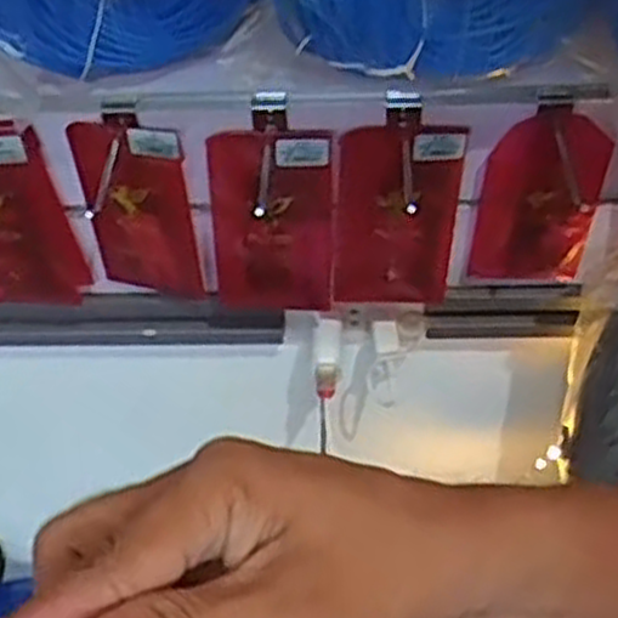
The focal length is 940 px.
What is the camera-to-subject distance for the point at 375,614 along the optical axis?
268 mm

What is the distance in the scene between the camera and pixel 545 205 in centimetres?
67.3

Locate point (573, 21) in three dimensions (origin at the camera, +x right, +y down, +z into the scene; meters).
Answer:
(0.140, -0.152, 0.485)

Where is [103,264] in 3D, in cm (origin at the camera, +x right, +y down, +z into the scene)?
(-16.2, -3.6, 75.3)

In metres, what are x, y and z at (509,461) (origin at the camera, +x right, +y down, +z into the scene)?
(0.211, 0.160, 1.003)

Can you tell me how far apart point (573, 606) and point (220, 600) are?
12.5 cm

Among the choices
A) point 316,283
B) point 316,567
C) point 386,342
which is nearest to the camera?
point 316,567

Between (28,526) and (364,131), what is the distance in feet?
2.450

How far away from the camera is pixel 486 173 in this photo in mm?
658

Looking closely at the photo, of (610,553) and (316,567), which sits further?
(610,553)

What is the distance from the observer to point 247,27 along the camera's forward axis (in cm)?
50.5

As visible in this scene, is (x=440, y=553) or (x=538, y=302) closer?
(x=440, y=553)

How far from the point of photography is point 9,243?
27.85 inches

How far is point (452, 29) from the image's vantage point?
498 mm

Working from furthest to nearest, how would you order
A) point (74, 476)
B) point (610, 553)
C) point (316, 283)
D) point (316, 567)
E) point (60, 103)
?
1. point (74, 476)
2. point (316, 283)
3. point (60, 103)
4. point (610, 553)
5. point (316, 567)

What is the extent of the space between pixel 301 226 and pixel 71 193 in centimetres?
17.2

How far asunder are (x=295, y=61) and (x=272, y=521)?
0.314m

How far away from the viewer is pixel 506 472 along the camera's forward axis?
39.82 inches

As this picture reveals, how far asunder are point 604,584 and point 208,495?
0.137 metres

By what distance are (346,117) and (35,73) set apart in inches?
8.28

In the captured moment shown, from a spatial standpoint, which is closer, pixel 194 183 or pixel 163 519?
pixel 163 519

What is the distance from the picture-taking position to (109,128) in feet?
2.144

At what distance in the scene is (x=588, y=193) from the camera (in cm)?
70.8
